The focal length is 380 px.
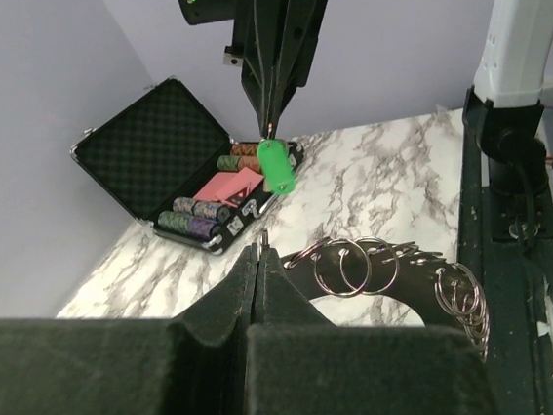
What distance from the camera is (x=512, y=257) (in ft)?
1.465

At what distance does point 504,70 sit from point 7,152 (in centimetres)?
79.9

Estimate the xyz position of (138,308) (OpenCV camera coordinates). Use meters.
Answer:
(-0.239, 0.173, 0.657)

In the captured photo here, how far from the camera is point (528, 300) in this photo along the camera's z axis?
15.82 inches

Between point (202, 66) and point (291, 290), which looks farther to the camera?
point (202, 66)

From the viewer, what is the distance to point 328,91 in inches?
33.14

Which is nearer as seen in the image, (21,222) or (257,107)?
(257,107)

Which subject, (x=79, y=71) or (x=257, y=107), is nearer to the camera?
(x=257, y=107)

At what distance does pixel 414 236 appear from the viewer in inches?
20.88

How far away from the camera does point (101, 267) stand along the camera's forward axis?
0.810 metres

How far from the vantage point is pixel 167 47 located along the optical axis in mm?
906

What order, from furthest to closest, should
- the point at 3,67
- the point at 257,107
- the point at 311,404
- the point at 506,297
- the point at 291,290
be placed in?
the point at 3,67 > the point at 506,297 > the point at 257,107 > the point at 291,290 > the point at 311,404

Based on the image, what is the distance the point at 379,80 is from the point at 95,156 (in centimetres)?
59.8

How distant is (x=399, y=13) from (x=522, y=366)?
0.605 m

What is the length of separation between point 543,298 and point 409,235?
6.99 inches

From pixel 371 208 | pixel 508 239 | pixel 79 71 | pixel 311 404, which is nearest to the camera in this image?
pixel 311 404

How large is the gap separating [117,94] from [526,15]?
825mm

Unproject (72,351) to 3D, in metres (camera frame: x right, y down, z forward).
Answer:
(-0.017, 0.012, 0.032)

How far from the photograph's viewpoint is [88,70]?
0.842 meters

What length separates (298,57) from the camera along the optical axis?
0.326 m

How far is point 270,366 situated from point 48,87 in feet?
2.969

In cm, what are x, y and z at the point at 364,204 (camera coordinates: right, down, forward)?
(14.3, -0.5, 62.3)

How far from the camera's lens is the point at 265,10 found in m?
0.283
